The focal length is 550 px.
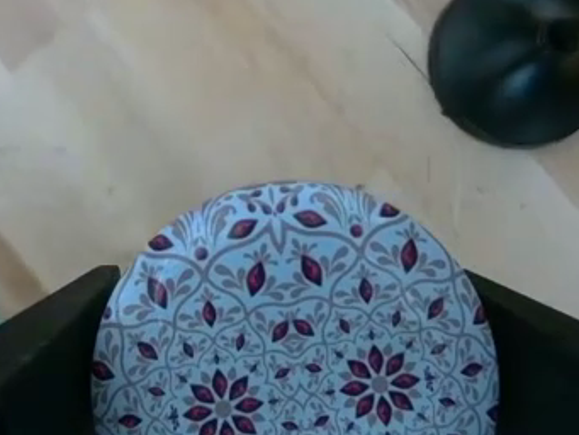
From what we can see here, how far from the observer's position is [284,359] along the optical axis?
0.080m

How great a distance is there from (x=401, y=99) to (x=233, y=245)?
146mm

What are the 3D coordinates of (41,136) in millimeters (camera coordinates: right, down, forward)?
(-94, -31, 200)

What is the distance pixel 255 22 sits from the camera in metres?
0.205

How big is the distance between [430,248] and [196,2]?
0.525 feet

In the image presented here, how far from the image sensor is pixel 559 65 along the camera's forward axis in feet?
0.632

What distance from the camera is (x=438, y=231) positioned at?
0.209 metres

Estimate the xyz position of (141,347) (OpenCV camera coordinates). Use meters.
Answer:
(-0.021, 0.019, 0.078)

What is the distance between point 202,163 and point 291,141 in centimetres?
3.4

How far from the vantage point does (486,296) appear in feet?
0.314

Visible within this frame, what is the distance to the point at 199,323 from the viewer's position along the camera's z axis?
7.9 cm

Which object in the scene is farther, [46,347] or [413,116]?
[413,116]

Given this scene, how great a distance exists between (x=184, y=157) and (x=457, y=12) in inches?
4.40

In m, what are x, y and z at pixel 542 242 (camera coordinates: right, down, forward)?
(0.092, 0.009, 0.212)

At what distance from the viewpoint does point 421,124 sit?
0.208 meters

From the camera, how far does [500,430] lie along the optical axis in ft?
0.298

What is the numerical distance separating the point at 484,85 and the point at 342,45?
53mm

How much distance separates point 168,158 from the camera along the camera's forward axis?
0.665ft

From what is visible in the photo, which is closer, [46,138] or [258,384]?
[258,384]
